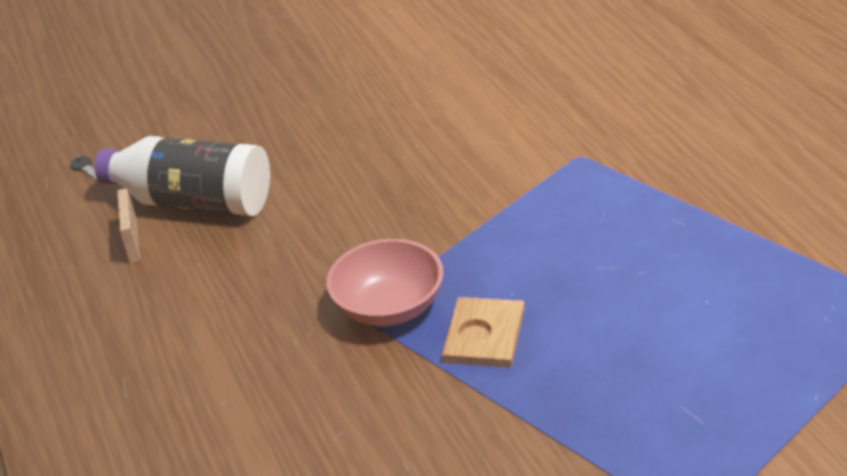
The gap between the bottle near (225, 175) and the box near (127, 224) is 5 mm.
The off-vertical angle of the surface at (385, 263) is 38 deg.
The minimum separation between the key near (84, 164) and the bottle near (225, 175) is 19 mm.
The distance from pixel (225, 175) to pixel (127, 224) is 87 mm.
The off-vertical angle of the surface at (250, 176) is 0 deg.
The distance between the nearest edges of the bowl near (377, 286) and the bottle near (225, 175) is 118 mm.
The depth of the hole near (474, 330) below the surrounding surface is 7 mm.
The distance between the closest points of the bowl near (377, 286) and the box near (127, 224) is 177 mm.
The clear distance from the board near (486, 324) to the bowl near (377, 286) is 16 mm.
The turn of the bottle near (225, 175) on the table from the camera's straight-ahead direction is 69 deg.
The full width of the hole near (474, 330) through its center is 25 mm.
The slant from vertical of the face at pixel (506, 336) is 90 deg.
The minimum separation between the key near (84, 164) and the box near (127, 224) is 68 mm.
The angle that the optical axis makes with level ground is 39 deg.
